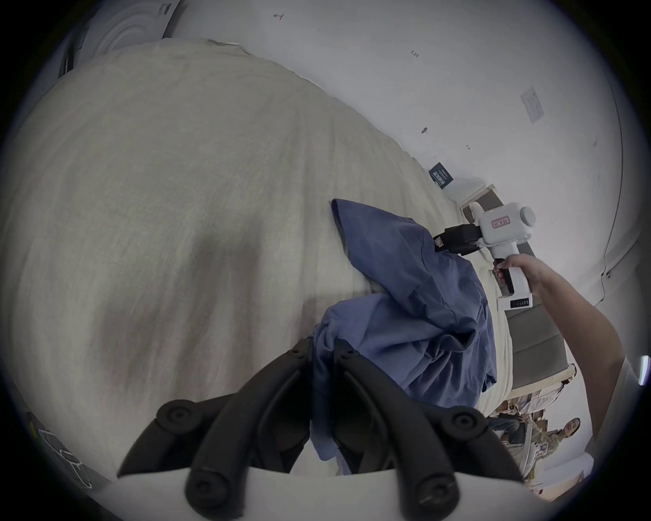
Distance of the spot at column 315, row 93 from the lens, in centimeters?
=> It's 48.6 cm away.
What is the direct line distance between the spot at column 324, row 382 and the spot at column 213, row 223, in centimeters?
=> Around 12.9 cm, point to point.
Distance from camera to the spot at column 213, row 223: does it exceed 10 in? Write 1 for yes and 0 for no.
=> 0
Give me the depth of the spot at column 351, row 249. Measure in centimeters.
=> Around 19.4 cm.
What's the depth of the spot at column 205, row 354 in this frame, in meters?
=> 0.088 m or so.
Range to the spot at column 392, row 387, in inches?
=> Maybe 2.4 in.
